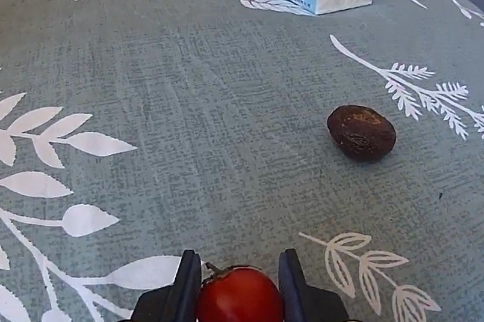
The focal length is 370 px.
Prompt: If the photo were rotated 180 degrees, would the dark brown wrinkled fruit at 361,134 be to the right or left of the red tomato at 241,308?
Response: Left.

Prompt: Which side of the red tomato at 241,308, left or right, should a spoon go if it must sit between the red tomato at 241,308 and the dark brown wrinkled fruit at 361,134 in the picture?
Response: Right.

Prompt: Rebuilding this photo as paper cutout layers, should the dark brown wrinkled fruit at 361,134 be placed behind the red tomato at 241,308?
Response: Yes.

